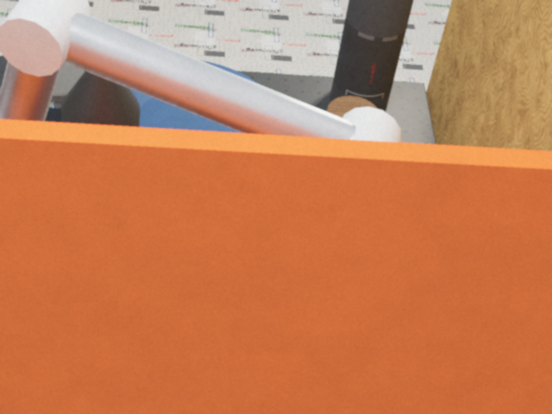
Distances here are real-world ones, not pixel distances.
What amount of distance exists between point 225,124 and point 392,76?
2.010 ft

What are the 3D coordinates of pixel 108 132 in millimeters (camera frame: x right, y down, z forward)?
(-122, -54, 808)

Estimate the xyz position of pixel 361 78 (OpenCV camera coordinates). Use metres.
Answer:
(0.123, -0.183, 1.583)

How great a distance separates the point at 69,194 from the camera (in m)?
0.836

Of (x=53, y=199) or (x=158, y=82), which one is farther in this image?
(x=158, y=82)

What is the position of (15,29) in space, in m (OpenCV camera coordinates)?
(-0.228, -0.155, 0.970)

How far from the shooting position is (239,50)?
2700 millimetres

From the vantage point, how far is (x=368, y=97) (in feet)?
5.270

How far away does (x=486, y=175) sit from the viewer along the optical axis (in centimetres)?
83.8

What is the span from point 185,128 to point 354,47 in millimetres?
265

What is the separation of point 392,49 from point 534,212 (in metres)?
0.718

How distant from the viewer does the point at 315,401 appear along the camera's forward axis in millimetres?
1052

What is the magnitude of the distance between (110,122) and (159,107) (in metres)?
0.388

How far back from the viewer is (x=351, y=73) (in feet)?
5.201

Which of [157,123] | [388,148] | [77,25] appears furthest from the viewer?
[157,123]

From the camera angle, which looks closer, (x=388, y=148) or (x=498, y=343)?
(x=388, y=148)

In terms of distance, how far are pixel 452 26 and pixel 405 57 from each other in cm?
115.4

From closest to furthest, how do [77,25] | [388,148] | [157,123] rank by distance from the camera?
[388,148]
[77,25]
[157,123]

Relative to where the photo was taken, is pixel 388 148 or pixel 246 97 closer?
pixel 388 148

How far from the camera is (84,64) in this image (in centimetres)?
100.0

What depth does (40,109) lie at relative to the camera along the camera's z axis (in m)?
1.062

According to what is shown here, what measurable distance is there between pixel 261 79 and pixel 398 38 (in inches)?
9.41

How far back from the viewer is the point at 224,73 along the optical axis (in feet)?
3.368
